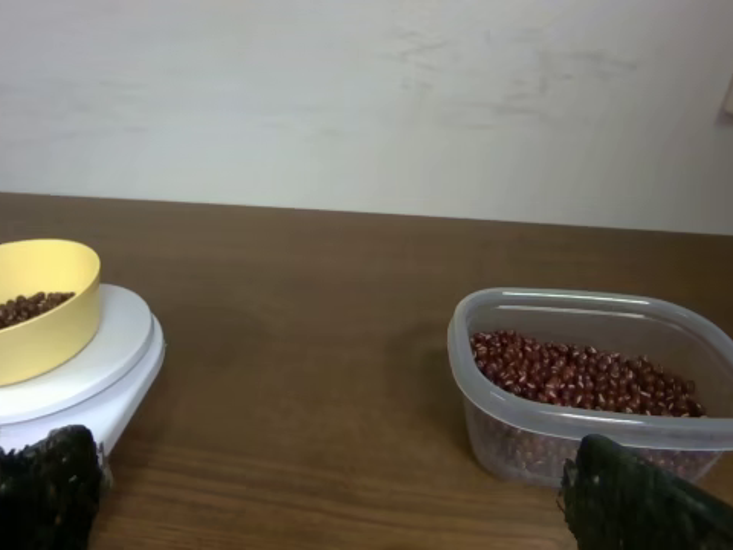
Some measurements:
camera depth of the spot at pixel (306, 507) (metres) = 0.27
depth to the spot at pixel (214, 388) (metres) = 0.35
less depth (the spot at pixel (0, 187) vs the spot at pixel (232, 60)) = spot at pixel (232, 60)
